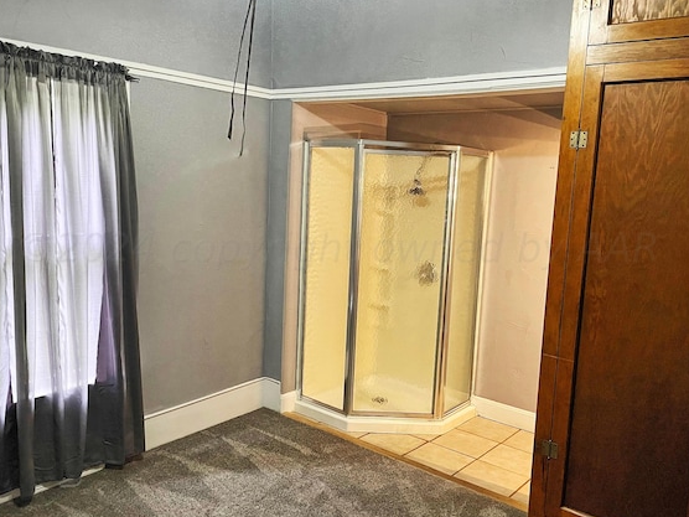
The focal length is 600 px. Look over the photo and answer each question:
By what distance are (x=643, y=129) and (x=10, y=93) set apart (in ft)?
7.55

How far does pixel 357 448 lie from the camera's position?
131 inches

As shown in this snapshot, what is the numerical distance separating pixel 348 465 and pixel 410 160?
1.74m

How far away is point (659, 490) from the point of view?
1.95 metres

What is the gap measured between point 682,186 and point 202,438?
2645 millimetres

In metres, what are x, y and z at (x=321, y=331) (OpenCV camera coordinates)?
(-0.15, 0.46, 3.80)

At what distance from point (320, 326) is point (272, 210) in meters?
0.79

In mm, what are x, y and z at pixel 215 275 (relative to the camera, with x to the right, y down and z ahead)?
(-730, 97, 3393)

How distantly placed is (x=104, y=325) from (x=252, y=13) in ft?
6.14

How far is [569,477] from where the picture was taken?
6.96 ft

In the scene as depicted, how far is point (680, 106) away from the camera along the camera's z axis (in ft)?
5.95

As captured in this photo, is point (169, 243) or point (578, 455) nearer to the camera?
point (578, 455)

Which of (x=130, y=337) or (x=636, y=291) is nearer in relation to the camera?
(x=636, y=291)

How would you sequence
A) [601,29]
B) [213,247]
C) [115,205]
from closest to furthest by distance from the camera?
1. [601,29]
2. [115,205]
3. [213,247]

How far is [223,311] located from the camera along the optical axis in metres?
3.48

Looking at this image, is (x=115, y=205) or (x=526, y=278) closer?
(x=115, y=205)

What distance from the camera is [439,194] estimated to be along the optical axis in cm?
358

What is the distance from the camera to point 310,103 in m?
3.47

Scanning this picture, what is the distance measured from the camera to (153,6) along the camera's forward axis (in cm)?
288

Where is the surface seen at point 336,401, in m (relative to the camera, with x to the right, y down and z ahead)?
(-0.05, 0.87, 3.68)

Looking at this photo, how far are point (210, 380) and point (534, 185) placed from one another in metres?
2.22

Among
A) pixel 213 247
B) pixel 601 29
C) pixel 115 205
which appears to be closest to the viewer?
pixel 601 29

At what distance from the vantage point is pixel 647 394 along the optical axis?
194cm
